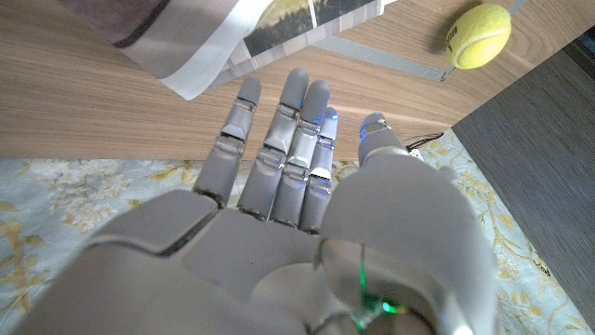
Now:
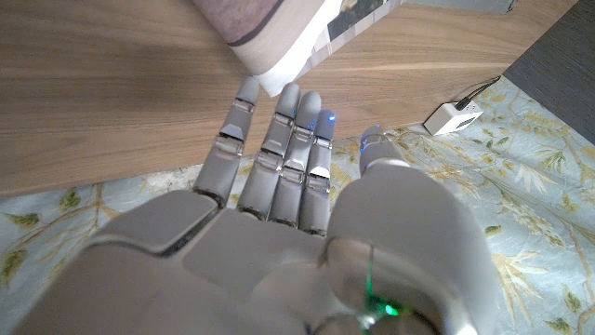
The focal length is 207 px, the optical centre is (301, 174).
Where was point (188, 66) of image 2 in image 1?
[64, 60]
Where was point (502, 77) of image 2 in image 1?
[450, 133]
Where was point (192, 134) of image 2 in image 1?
[87, 129]
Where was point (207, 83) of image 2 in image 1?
[96, 81]
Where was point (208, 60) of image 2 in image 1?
[92, 59]
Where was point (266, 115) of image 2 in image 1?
[182, 125]
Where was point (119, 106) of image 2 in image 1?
out of view
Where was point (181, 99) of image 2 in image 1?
[63, 91]
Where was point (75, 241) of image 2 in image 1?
out of view
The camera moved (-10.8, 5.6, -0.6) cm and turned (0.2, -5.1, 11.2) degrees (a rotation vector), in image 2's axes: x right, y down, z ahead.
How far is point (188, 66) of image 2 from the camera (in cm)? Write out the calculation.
Same point in image 1: (64, 60)
Lens distortion: small, but non-square pixels can throw off triangulation
Estimated depth ~ 23.9 cm
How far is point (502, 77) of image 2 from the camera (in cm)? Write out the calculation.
Same point in image 1: (450, 133)
Lens distortion: small, but non-square pixels can throw off triangulation
Estimated depth ~ 66.0 cm
